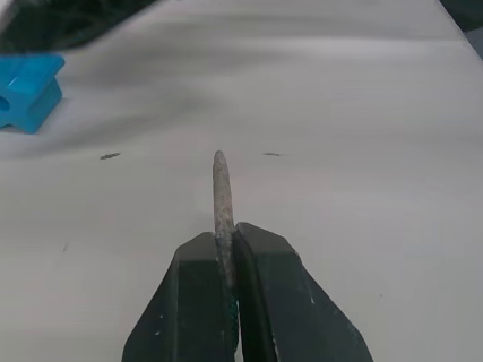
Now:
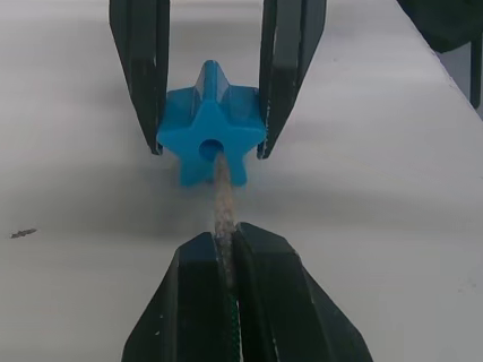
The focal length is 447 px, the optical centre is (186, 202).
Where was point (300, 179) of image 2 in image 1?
[333, 123]
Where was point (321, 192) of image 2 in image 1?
[352, 133]
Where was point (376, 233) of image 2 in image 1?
[397, 163]
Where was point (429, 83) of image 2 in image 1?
[446, 47]
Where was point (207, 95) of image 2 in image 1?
moved
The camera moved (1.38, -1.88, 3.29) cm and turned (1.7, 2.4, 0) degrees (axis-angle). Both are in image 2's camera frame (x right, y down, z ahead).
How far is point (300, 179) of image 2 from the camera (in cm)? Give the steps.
Match in image 1: (333, 123)
Lens distortion: small
Without the rotation = (333, 123) rotated by (-1.7, -2.4, 0) degrees = (312, 138)
Disparity in y = 138 - 179 = -41 px
Pixels from centre = 138 - 202 = -64 px
Depth = (focal length · move down - pixels from centre · move ahead) / disparity = (447 · (-1.88) - (-64) · 3.29) / (-41) = (-840.36 - (-210.56)) / (-41) = -629.8 / (-41) = 15.4 cm
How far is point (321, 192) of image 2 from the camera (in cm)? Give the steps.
Match in image 1: (352, 133)
Lens distortion: small
Without the rotation = (352, 133) rotated by (-1.7, -2.4, 0) degrees = (330, 147)
Disparity in y = 147 - 192 = -45 px
Pixels from centre = 147 - 202 = -55 px
Depth = (focal length · move down - pixels from centre · move ahead) / disparity = (447 · (-1.88) - (-55) · 3.29) / (-45) = (-840.36 - (-180.95)) / (-45) = -659.41 / (-45) = 14.7 cm
